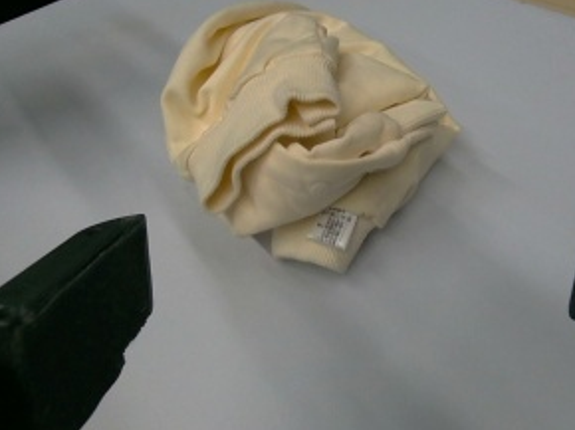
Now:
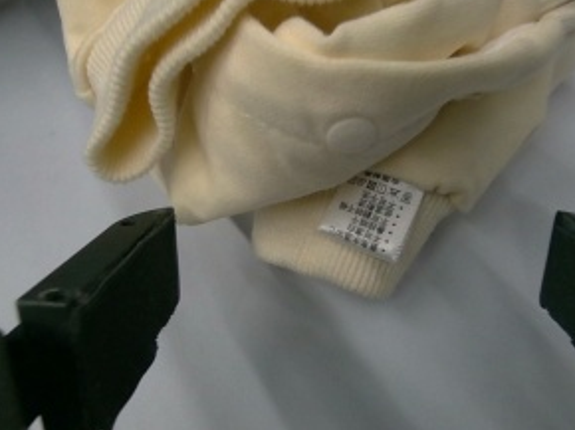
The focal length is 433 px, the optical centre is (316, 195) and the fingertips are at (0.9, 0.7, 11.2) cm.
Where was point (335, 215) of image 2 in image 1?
[315, 229]
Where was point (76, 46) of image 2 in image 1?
[179, 149]
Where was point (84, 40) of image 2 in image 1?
[184, 146]
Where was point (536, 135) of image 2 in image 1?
[422, 187]
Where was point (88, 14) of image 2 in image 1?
[182, 131]
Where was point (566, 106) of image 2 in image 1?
[440, 171]
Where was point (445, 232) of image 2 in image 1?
[373, 239]
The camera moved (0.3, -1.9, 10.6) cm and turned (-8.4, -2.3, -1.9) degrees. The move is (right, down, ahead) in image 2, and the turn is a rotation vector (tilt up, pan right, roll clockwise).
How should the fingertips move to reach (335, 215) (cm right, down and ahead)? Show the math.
In image 1: (315, 229)
Lens distortion: small
Without the rotation = (315, 229) rotated by (8.4, 2.3, 1.9) degrees = (332, 166)
Disparity in y = 166 - 215 = -49 px
Pixels from centre = 166 - 195 = -29 px
Depth = (focal length · move down - pixels from centre · move ahead) / disparity = (433 · (-1.9) - (-29) · 10.6) / (-49) = (-822.7 - (-307.4)) / (-49) = -515.3 / (-49) = 10.5 cm
Right of the camera = (x - centre x) · depth / focal length = (335 - 316) · 10.5 / 433 = 0.5 cm
Down from the camera = (y - centre y) · depth / focal length = (215 - 195) · 10.5 / 433 = 0.5 cm
Offset = (right, down, depth) - fingertips = (0.5, 0.5, 10.5) - (0.9, 0.7, 11.2) = (-0.4, -0.2, -0.7) cm
Between the fingers? yes
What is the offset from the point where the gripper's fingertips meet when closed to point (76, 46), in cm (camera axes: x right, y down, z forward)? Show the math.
In image 1: (179, 149)
Lens distortion: small
Without the rotation = (179, 149) rotated by (8.4, 2.3, 1.9) degrees = (197, 80)
Disparity in x = 197 - 76 = 121 px
Pixels from centre = 197 - 316 = -119 px
Depth = (focal length · move right - pixels from centre · move ahead) / disparity = (433 · 0.3 - (-119) · 10.6) / 121 = (129.9 - (-1261.4)) / 121 = 1391.3 / 121 = 11.5 cm
Right of the camera = (x - centre x) · depth / focal length = (76 - 316) · 11.5 / 433 = -6.4 cm
Down from the camera = (y - centre y) · depth / focal length = (46 - 195) · 11.5 / 433 = -4.0 cm
Offset = (right, down, depth) - fingertips = (-6.4, -4.0, 11.5) - (0.9, 0.7, 11.2) = (-7.3, -4.7, 0.3) cm
Between the fingers? no
